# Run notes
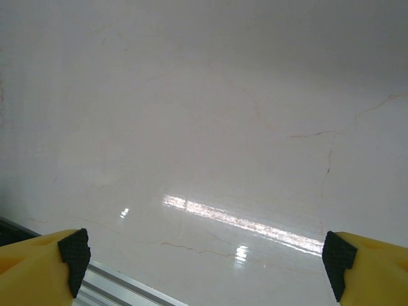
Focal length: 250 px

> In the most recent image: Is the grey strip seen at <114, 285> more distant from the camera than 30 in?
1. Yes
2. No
2
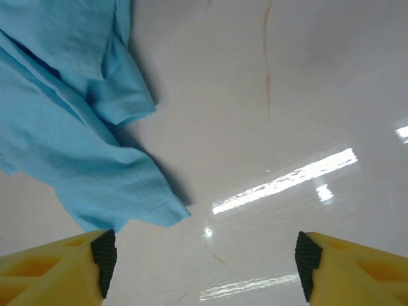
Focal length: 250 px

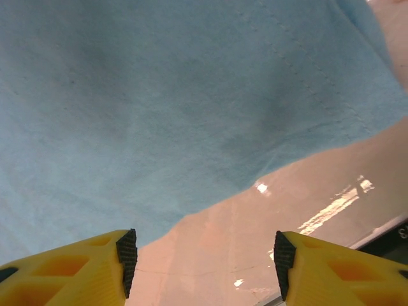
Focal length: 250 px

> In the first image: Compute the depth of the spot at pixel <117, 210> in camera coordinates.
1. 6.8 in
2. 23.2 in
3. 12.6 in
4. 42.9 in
3
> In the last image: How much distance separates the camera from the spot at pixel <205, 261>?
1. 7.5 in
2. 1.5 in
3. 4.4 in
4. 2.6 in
1
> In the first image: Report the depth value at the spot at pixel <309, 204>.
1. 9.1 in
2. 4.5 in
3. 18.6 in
1
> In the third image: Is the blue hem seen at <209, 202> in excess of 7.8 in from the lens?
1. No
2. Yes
1
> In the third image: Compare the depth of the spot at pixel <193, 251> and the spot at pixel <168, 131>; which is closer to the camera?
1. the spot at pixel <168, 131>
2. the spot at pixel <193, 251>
1
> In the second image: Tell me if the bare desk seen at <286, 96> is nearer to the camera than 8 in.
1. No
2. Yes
2
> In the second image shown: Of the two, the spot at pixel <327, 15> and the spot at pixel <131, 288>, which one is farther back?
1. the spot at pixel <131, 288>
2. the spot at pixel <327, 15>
1
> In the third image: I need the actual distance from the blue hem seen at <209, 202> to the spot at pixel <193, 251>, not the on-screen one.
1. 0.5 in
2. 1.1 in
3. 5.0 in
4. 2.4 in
4
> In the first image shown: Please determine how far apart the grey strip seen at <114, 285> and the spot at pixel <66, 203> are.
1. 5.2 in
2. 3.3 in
1
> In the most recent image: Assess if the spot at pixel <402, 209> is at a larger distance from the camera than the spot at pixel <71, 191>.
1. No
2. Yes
1
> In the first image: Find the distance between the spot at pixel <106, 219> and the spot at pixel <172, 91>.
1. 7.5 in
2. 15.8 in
1
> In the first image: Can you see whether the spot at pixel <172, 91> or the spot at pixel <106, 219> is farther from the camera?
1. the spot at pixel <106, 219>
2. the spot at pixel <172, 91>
1
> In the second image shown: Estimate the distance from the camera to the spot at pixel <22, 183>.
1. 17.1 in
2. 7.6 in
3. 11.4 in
3
